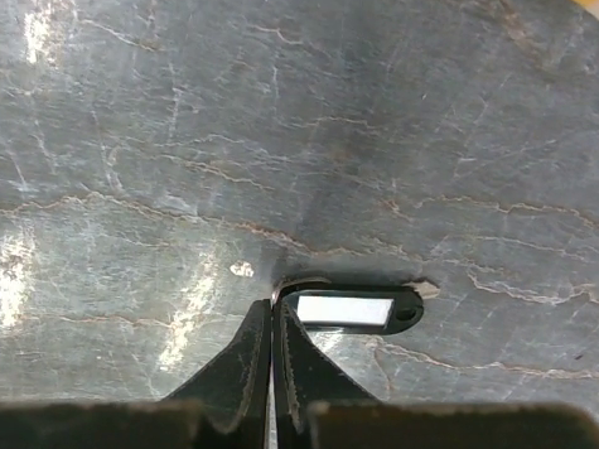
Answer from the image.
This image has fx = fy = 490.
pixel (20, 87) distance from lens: 5 inches
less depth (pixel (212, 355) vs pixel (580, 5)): pixel (580, 5)
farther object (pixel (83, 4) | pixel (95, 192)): pixel (95, 192)
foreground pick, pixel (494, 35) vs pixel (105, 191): pixel (494, 35)
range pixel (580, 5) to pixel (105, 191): 5 inches
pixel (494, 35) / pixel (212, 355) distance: 5 inches
